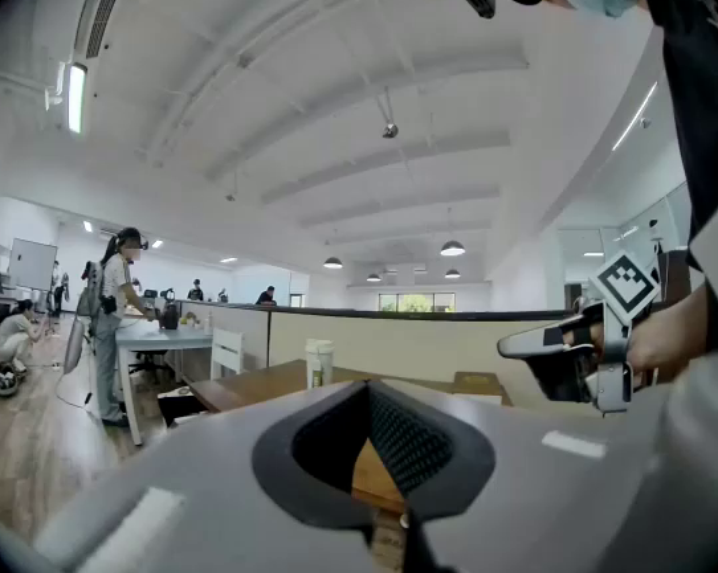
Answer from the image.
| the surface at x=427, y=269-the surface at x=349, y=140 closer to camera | The surface at x=349, y=140. |
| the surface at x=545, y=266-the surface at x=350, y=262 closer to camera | The surface at x=545, y=266. |
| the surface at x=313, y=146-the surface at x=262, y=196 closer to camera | The surface at x=313, y=146. |
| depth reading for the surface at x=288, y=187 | 4.10 m. |
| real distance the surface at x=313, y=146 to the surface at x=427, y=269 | 4.84 m. |
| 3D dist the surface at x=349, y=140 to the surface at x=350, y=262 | 4.60 m. |
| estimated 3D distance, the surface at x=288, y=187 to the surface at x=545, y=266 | 5.28 m. |
